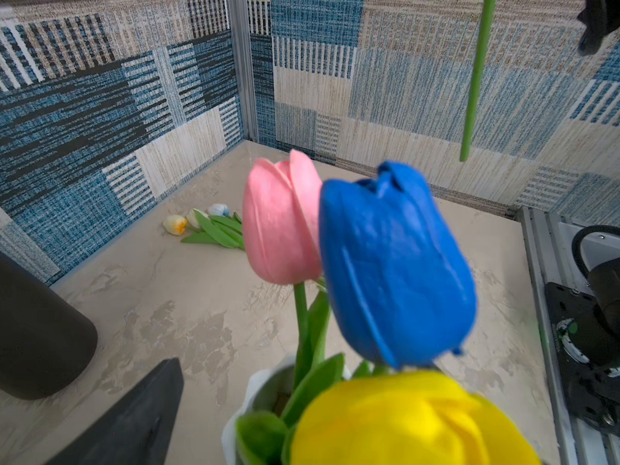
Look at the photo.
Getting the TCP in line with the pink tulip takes 0.3 centimeters to the left and 5.9 centimeters up.
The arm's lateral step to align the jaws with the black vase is 28.2 centimeters to the left.
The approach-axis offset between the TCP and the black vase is 13.0 centimeters.
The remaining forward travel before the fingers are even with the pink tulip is 2.1 centimeters.
